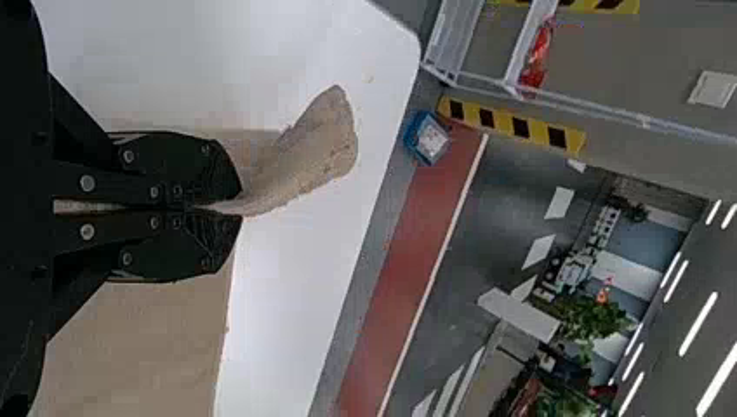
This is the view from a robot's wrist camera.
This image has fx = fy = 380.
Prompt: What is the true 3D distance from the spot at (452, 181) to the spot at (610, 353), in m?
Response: ~10.68 m

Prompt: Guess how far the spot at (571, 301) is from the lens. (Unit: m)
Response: ~7.90 m

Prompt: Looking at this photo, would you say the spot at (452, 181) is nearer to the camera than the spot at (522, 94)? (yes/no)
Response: no

